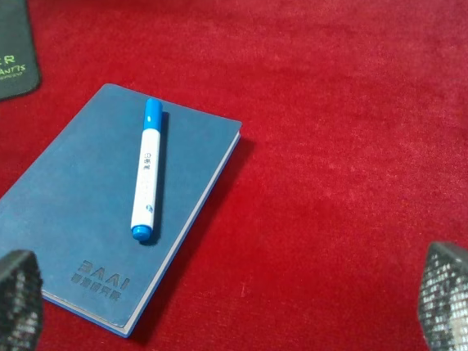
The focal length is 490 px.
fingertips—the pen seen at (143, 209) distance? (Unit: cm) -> Around 27.0 centimetres, I'd say.
